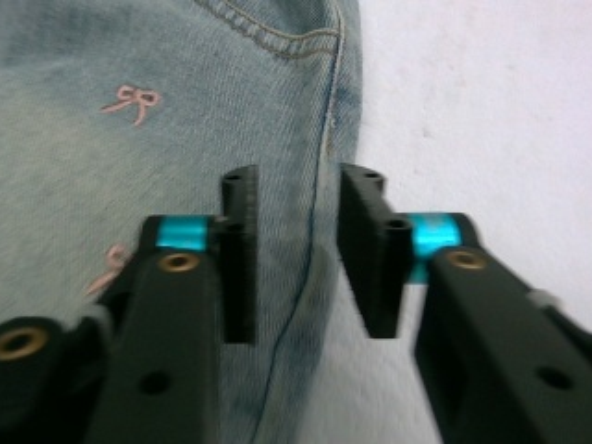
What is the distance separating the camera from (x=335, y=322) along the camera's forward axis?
110 millimetres

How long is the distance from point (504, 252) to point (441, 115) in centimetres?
5.6

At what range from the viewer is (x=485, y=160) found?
0.489 ft

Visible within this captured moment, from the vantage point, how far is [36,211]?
0.400 ft

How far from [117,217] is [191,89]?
56 millimetres

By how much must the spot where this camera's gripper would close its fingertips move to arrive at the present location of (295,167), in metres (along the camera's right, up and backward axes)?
(-0.001, 0.024, -0.020)

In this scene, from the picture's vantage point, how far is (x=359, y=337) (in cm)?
10.9

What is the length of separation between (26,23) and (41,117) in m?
0.04

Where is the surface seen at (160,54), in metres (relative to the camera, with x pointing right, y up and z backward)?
(-0.052, 0.064, -0.149)

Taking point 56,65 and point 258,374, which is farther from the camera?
point 56,65

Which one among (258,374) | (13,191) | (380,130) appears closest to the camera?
(258,374)

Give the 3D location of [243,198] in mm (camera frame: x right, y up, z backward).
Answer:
(-12, 5, -91)

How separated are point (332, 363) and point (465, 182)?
0.265 ft

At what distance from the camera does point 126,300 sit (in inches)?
2.69

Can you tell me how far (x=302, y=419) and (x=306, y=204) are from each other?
0.06 m

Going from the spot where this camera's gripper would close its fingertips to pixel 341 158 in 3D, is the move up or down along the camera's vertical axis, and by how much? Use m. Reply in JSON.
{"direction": "up", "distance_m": 0.028}

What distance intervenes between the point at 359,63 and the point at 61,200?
12.0 cm

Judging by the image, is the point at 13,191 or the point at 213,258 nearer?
the point at 213,258

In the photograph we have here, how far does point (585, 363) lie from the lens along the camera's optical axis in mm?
56

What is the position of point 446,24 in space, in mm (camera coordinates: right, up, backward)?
(65, 85, -178)

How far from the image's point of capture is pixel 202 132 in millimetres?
141

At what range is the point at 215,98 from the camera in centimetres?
14.6

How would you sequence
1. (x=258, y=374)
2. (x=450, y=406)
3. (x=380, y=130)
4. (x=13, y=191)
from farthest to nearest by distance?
(x=380, y=130) → (x=13, y=191) → (x=258, y=374) → (x=450, y=406)

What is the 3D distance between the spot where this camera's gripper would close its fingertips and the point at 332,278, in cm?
1.4

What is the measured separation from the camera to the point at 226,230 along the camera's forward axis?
8.0 cm

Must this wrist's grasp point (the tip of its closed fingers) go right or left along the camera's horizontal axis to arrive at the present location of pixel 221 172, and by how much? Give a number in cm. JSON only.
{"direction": "left", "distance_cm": 2.5}

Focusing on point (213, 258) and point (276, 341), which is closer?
point (213, 258)
